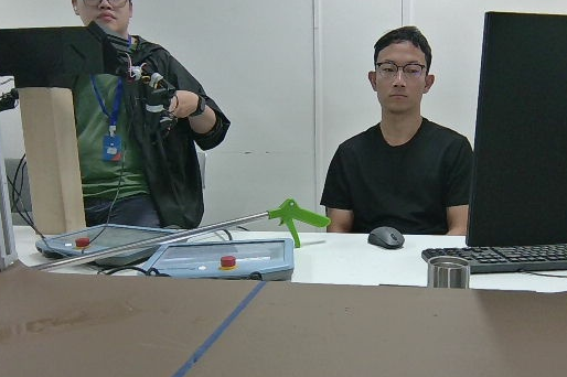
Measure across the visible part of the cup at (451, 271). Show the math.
Physical size ≈ 5.3 cm
Edges: (428, 271), (469, 272)
Size in pixels = √((469 − 428)² + (272 − 271)²) = 41 px
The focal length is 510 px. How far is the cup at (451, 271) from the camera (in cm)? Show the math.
Depth = focal length × physical size ÷ size in pixels = 510 × 5.3 ÷ 41 = 65.9 cm
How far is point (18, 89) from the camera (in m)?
1.325
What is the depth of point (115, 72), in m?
1.326
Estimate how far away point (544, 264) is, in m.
1.031
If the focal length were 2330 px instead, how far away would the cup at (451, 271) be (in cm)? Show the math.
Depth = focal length × physical size ÷ size in pixels = 2330 × 5.3 ÷ 41 = 301.2 cm
